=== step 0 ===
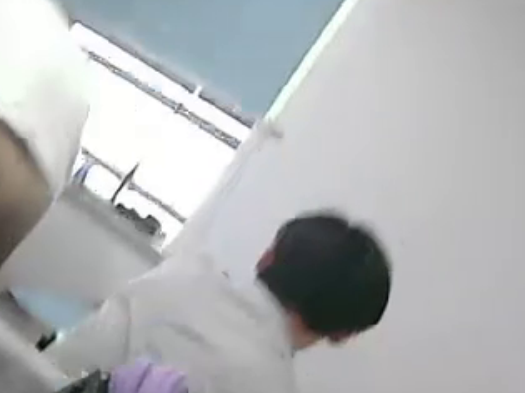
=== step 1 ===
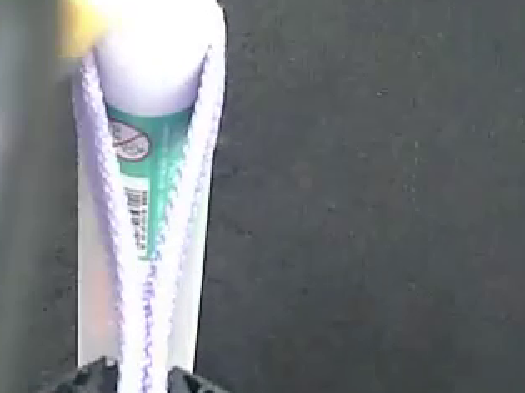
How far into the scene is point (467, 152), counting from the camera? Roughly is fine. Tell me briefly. 0.4 metres or so.
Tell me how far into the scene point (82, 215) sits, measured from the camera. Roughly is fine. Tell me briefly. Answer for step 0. That's 2.4 metres.
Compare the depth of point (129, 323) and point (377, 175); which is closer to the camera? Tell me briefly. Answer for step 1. Point (129, 323) is the nearer one.
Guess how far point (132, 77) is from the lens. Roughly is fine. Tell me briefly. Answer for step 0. The camera is 2.4 metres from point (132, 77).
